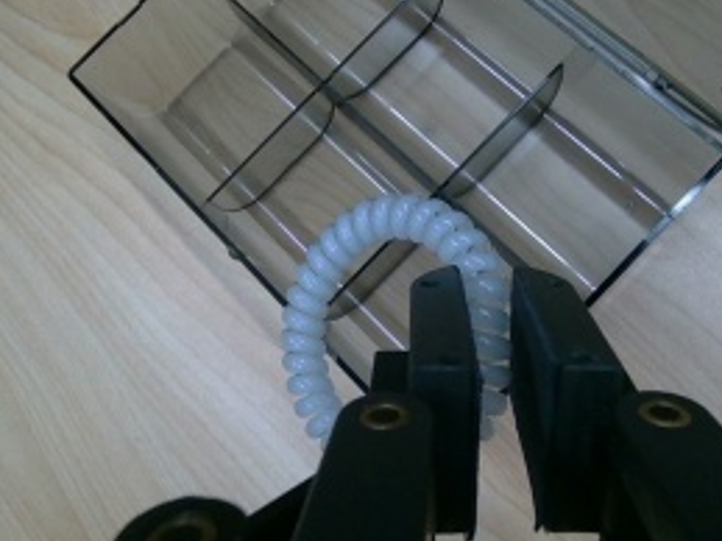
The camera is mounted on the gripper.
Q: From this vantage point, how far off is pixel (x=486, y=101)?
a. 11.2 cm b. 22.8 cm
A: b.
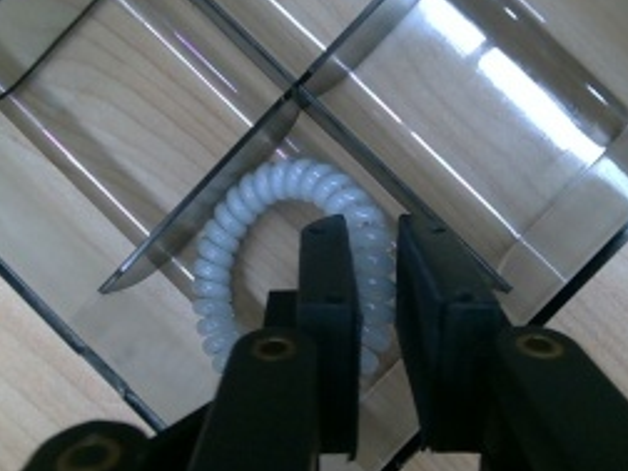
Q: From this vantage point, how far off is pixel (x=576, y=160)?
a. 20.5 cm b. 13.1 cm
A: b.
